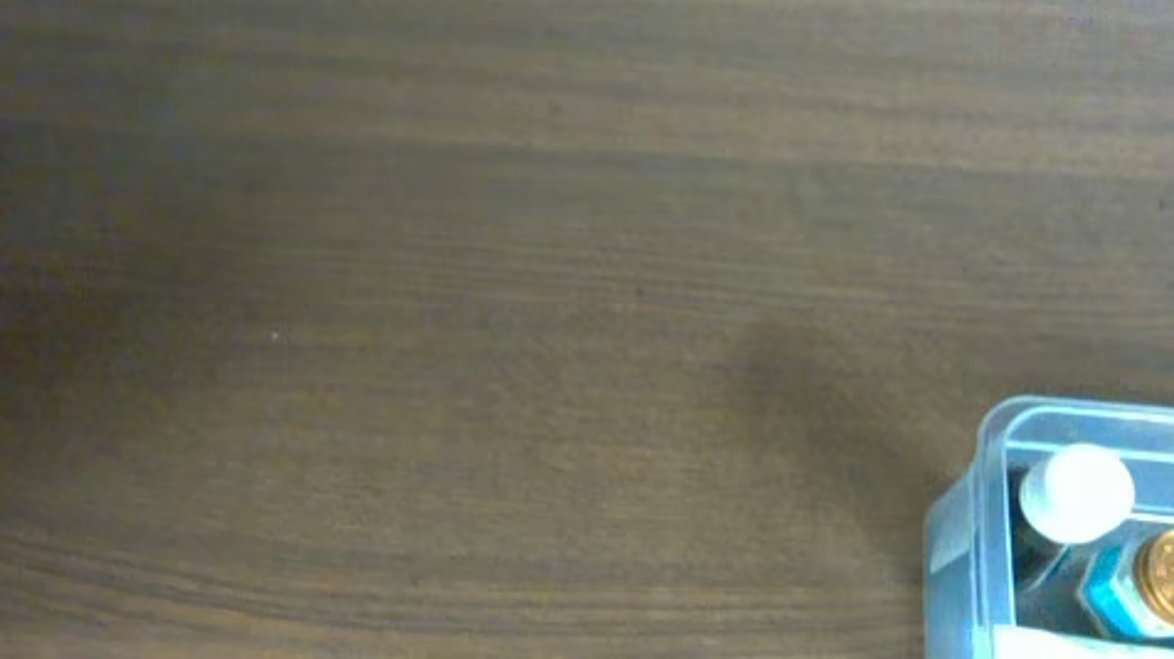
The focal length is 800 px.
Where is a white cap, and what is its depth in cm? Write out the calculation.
Location: (1076, 492)
Opposite edges: (1032, 524), (1123, 466)
Span in the image = √((1123 − 1032)² + (524 − 466)²) = 108 px
True span ≈ 3.4 cm
Depth = focal length × true span ÷ span in the image = 800 × 3.4 ÷ 108 = 25.2 cm
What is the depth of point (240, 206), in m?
0.44
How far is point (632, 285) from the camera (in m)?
0.42
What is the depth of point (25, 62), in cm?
47.0
